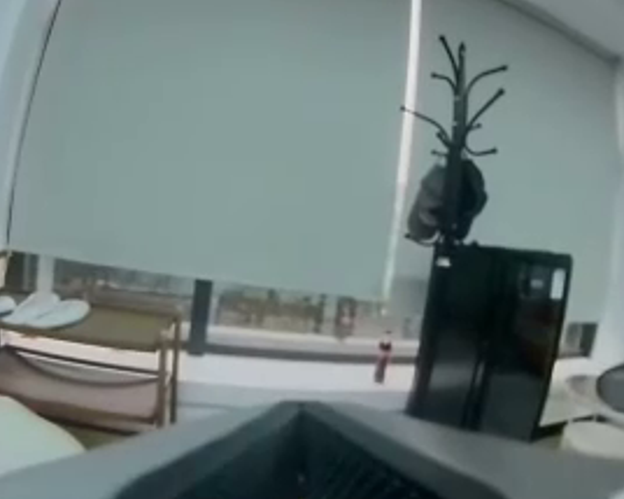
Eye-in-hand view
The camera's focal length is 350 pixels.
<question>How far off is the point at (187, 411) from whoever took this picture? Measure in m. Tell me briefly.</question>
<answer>The range from the camera to the point at (187, 411) is 1.219 metres.</answer>
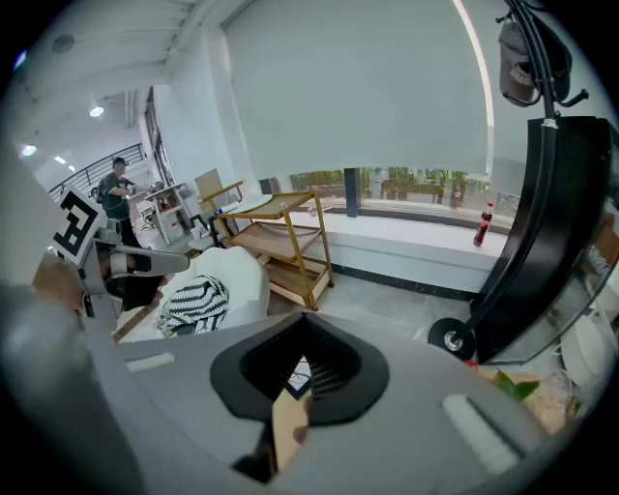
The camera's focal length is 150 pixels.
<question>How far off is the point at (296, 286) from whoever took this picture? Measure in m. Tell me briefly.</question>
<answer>The range from the camera to the point at (296, 286) is 0.997 metres.</answer>
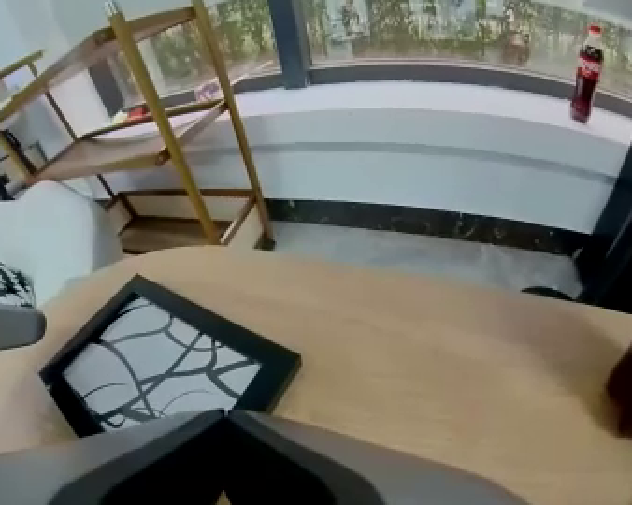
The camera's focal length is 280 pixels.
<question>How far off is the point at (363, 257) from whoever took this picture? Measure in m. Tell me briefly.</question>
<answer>The range from the camera to the point at (363, 257) is 0.816 metres.</answer>
